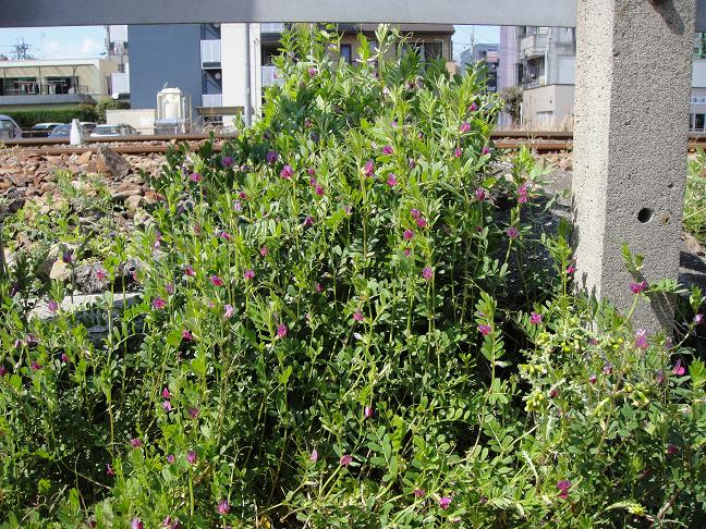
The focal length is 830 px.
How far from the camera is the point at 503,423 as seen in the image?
8.83 ft

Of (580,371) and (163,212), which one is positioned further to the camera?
(163,212)

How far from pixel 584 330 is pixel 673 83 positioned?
103 centimetres

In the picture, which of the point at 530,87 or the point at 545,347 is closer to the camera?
the point at 545,347

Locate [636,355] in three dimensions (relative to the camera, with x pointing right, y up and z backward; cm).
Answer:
(83, -27, -243)

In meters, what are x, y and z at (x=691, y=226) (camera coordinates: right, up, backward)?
(2.06, 0.23, -5.05)

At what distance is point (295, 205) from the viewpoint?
2.79m

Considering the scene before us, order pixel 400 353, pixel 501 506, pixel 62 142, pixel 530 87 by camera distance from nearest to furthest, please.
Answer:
1. pixel 501 506
2. pixel 400 353
3. pixel 62 142
4. pixel 530 87

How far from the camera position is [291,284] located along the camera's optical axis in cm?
279

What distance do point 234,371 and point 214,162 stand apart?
1.14 meters

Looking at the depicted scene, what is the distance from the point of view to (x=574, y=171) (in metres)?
3.11

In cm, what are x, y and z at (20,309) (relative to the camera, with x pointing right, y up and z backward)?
(-126, -17, -312)

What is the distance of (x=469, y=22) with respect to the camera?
3502 millimetres

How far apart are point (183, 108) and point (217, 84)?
9112 millimetres

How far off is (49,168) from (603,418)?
6.52 metres

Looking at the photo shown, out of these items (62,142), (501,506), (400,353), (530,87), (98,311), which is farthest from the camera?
(530,87)

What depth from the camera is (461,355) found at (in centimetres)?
265

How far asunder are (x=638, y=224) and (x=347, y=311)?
111 centimetres

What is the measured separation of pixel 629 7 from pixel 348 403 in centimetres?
165

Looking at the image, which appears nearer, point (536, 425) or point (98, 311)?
point (536, 425)

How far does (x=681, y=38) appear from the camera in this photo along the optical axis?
290cm

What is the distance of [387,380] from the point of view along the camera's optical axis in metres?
2.63

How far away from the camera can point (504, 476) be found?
8.03 ft
